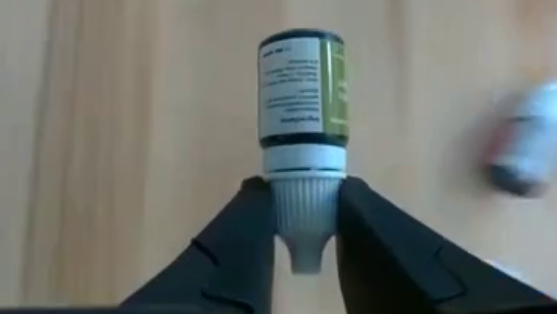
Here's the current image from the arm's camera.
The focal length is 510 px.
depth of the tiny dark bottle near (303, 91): 4.1 inches
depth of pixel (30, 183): 5.6 inches
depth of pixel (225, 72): 6.4 inches
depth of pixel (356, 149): 6.8 inches
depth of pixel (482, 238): 7.1 inches
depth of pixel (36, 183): 5.7 inches
